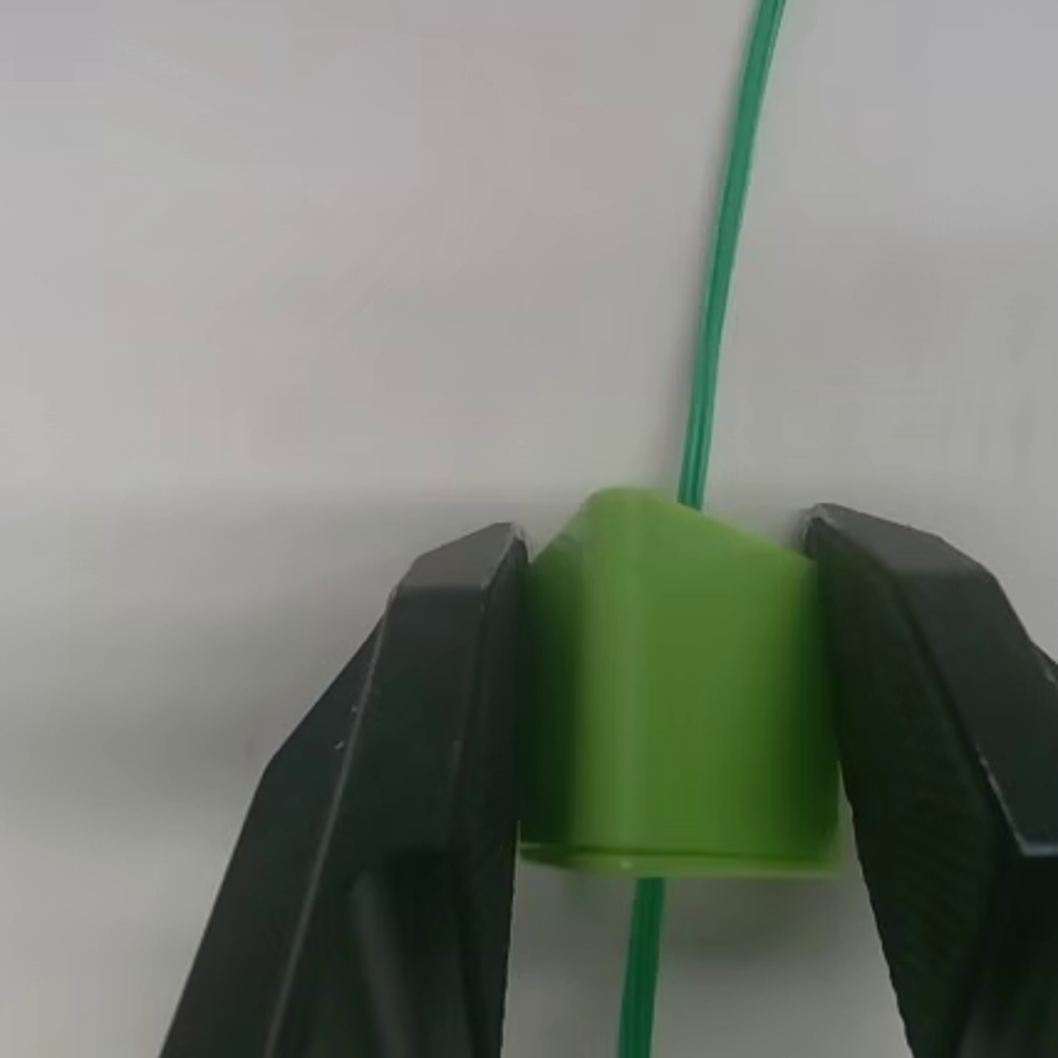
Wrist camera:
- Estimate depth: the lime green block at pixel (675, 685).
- 8.0 centimetres.
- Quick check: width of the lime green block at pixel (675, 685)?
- 2.6 centimetres.
